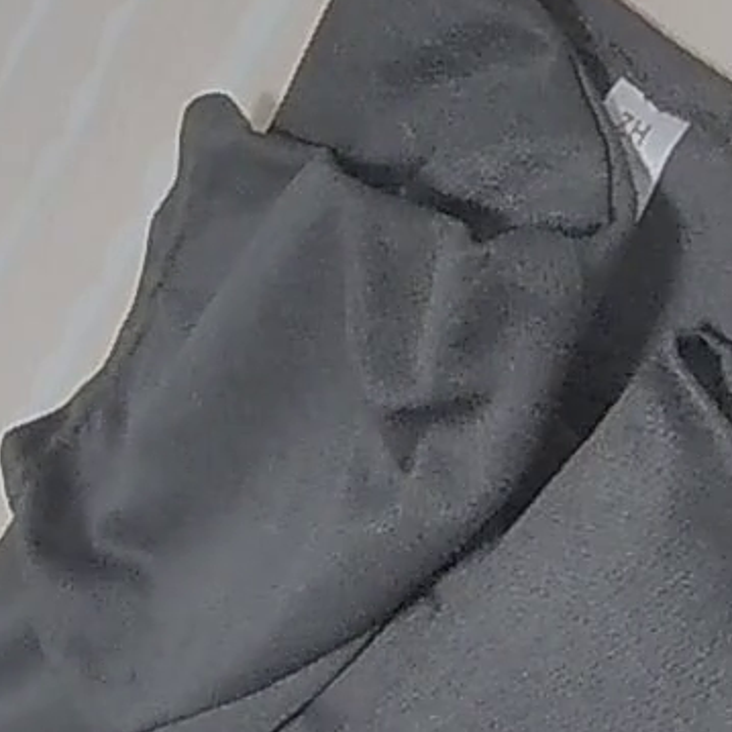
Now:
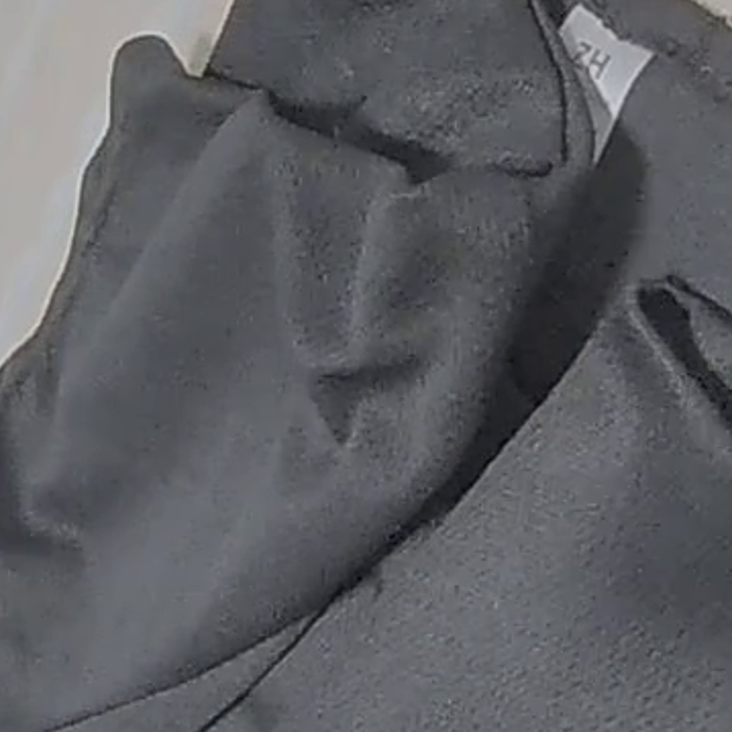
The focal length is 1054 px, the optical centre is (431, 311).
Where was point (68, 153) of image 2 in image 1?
[133, 200]
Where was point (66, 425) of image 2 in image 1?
[135, 456]
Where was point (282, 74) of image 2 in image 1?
[346, 134]
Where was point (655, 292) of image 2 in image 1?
[690, 339]
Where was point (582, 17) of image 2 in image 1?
[625, 89]
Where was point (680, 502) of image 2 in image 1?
[713, 525]
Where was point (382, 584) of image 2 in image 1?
[440, 601]
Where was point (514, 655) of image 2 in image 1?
[564, 663]
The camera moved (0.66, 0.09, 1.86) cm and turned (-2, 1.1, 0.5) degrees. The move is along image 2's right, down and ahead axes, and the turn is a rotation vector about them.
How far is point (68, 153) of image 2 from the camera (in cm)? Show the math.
In image 1: (133, 200)
Lens distortion: too large to triangulate
Estimated depth ≈ 28.8 cm
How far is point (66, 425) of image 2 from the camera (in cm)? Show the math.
In image 1: (135, 456)
Lens distortion: too large to triangulate
Estimated depth ≈ 23.7 cm
